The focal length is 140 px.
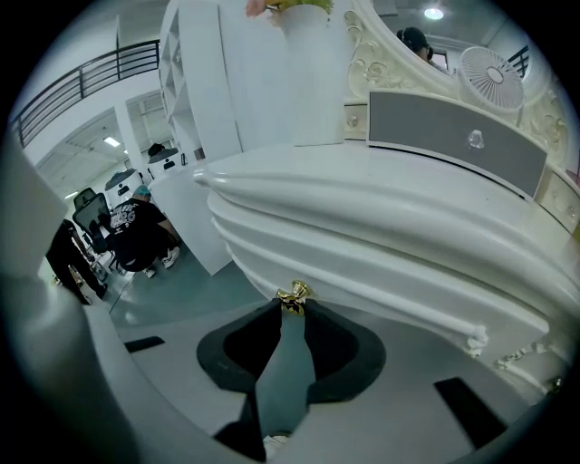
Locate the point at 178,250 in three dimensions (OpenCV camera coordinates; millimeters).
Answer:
(-1180, 179, 1189)

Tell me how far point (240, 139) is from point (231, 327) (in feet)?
3.196

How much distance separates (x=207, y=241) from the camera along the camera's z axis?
0.852 metres

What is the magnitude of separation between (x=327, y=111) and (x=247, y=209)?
0.180m

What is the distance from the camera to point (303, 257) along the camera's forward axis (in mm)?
105

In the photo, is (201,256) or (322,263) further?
(201,256)

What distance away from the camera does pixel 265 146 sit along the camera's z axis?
63.9 centimetres

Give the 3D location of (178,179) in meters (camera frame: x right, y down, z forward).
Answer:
(-0.610, -0.291, 0.589)

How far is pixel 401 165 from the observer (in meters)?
0.090

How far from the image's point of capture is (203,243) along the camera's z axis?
83.1cm

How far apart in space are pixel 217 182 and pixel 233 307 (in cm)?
86.1

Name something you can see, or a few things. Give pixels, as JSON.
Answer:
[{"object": "drawer", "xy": [389, 271]}]

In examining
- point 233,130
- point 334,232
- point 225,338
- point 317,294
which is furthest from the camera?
point 233,130

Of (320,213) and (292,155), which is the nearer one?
(320,213)

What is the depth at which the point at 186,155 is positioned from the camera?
3.251 feet

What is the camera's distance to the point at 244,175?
3.97 inches

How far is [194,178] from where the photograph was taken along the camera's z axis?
0.224 meters
